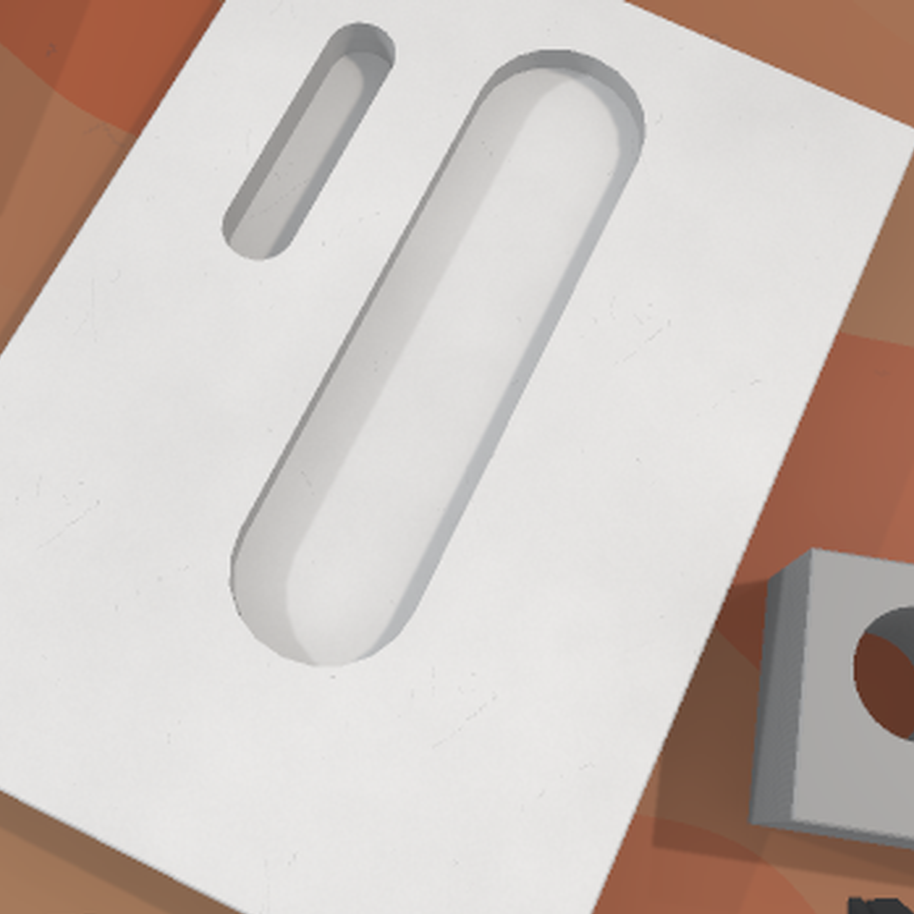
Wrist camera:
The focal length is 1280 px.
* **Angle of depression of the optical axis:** 73 degrees
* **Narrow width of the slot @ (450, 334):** 3.4 centimetres
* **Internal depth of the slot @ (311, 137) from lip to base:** 1.0 centimetres
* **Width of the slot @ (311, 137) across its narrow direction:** 1.4 centimetres
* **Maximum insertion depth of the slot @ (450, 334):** 0.6 centimetres
